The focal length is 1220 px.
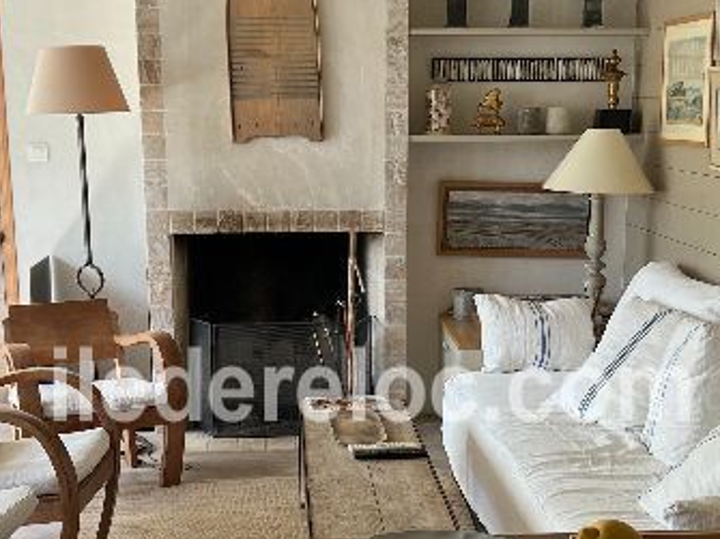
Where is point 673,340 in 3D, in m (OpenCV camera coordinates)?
(1.04, 0.24, 4.03)

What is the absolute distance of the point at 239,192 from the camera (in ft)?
18.6

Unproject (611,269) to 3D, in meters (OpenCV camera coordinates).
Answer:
(1.22, 0.00, 5.94)

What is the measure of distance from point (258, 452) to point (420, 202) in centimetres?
144

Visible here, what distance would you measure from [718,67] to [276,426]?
252cm

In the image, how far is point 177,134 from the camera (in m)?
5.61

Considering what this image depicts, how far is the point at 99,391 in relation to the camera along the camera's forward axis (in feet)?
14.8

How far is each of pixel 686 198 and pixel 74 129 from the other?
285 centimetres

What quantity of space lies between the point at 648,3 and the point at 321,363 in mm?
2202

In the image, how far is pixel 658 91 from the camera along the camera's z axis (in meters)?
5.36

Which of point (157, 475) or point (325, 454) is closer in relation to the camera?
point (325, 454)

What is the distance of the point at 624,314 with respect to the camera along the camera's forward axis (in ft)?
14.9

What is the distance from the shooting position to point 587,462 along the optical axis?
375cm

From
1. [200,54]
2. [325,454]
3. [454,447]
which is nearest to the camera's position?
[325,454]

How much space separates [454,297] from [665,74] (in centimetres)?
144

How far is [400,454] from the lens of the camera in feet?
13.0

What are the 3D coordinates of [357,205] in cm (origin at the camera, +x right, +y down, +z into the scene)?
(-1, -29, 569)

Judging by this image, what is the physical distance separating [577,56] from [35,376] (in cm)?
292

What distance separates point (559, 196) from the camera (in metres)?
5.85

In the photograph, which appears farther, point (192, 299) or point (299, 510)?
point (192, 299)

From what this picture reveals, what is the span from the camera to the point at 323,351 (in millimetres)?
5695

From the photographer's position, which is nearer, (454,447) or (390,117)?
(454,447)

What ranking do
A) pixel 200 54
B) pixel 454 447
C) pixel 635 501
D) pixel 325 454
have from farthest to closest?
1. pixel 200 54
2. pixel 454 447
3. pixel 325 454
4. pixel 635 501
